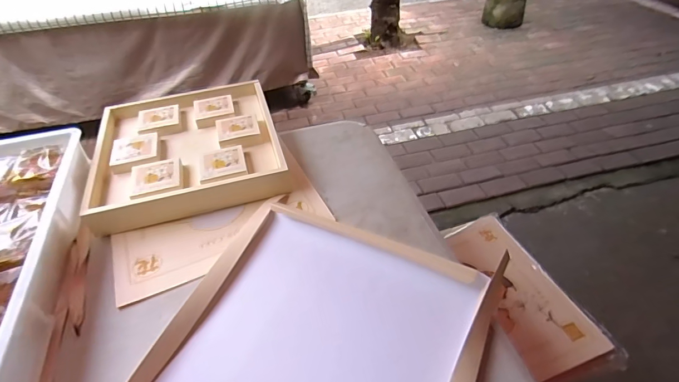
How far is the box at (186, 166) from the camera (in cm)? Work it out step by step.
Edges: (80, 210), (286, 162)
Physical size ≈ 44.6 cm
Size in the image = √((286 - 80)² + (210 - 162)²) = 212 px
Focal length ≈ 380 px
Depth = focal length × physical size / size in the image = 380 × 44.6 / 212 = 79.9 cm
